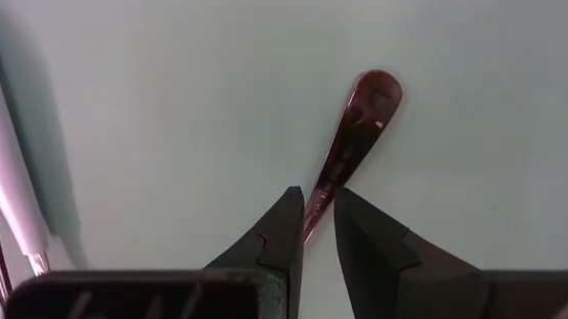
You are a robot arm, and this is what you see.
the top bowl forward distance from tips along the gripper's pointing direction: no top bowl in this image
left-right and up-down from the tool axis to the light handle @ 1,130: left 110 millimeters, then up 21 millimeters
